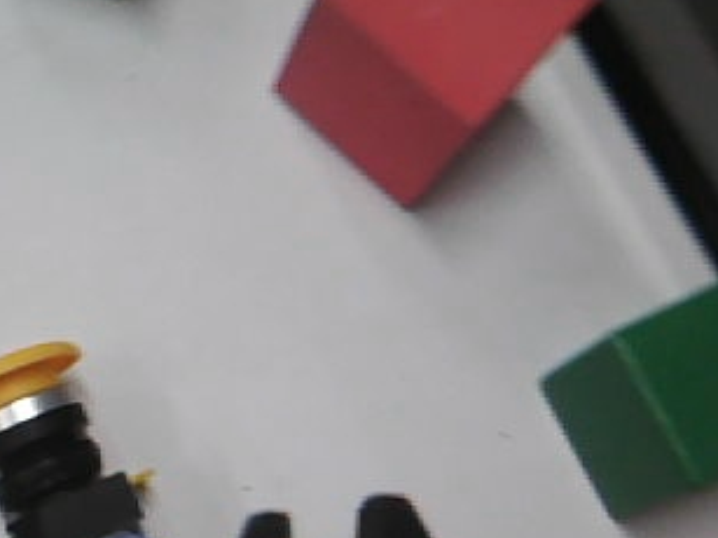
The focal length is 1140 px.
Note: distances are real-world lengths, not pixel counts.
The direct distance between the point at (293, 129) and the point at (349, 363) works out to 7.5 centimetres.
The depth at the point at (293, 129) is 35.3 centimetres.
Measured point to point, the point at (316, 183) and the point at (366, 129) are 2.5 centimetres apart.
